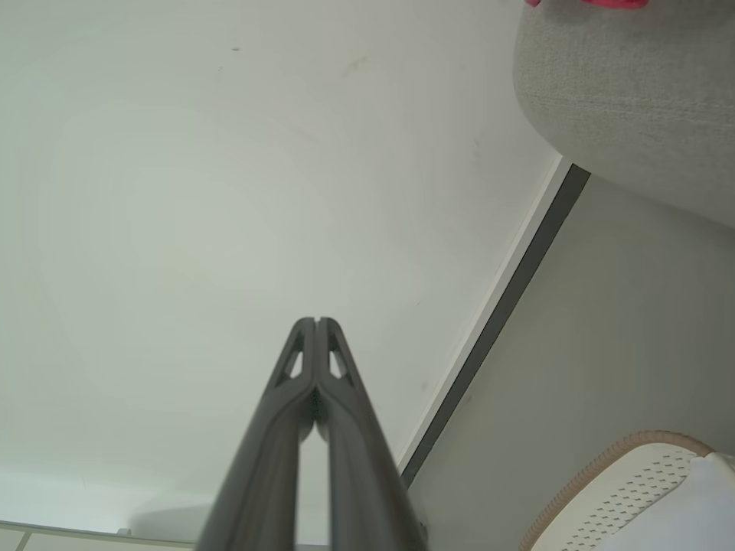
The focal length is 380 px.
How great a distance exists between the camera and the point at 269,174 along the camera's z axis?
58.7cm

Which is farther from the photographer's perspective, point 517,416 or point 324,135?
point 517,416

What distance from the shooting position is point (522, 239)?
705 mm

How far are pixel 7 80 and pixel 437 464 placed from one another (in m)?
1.10

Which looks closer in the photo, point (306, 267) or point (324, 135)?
point (324, 135)

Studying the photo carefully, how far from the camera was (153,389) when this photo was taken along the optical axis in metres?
0.74

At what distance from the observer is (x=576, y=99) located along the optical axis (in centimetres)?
28.2

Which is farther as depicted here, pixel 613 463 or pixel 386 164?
pixel 386 164

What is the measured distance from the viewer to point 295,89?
54.2 cm

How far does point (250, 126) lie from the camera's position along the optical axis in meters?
0.55

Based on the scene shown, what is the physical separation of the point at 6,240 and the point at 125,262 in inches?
7.63

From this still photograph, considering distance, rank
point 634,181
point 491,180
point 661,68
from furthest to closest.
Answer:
1. point 491,180
2. point 634,181
3. point 661,68

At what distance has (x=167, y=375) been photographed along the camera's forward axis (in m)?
0.73

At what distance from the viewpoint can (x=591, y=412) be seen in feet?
1.91

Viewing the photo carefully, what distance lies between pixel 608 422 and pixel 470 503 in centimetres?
37.4

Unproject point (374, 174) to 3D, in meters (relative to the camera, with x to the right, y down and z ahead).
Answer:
(0.008, -0.161, 0.616)

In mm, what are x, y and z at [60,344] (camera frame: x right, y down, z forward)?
(-605, 134, 651)

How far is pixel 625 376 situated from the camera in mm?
547

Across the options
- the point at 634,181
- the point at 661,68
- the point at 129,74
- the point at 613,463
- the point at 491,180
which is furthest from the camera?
the point at 491,180

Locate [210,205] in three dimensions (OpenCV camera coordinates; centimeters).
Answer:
(-25.6, -11.5, 59.2)

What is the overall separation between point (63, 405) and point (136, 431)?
16.7 centimetres

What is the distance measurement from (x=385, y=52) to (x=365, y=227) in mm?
254

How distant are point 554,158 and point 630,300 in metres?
0.25
